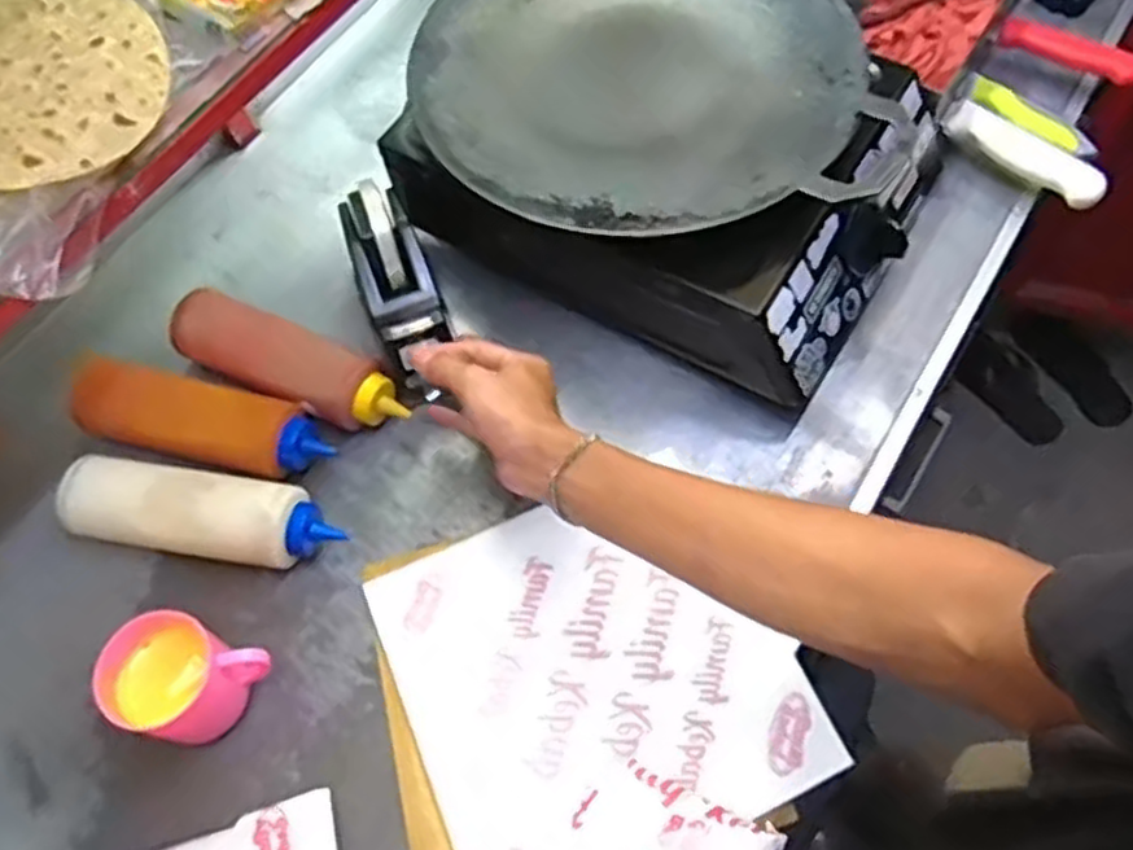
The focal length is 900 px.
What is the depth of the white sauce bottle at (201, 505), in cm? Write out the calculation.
Opposite edges: (55, 489), (347, 538)
Actual span: about 21.7 cm
Span in the image = sqrt((347 - 55)^2 + (538 - 489)^2) = 296 px
Depth = focal length * actual span / span in the image = 900 * 21.7 / 296 = 66.0 cm
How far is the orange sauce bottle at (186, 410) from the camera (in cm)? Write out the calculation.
Opposite edges: (69, 388), (334, 453)
Actual span: about 21.1 cm
Span in the image = sqrt((334 - 69)^2 + (453 - 388)^2) = 273 px
Depth = focal length * actual span / span in the image = 900 * 21.1 / 273 = 69.6 cm
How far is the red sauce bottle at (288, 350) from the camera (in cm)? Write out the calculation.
Opposite edges: (172, 313), (409, 415)
Actual span: about 20.6 cm
Span in the image = sqrt((409 - 172)^2 + (415 - 313)^2) = 258 px
Depth = focal length * actual span / span in the image = 900 * 20.6 / 258 = 71.9 cm
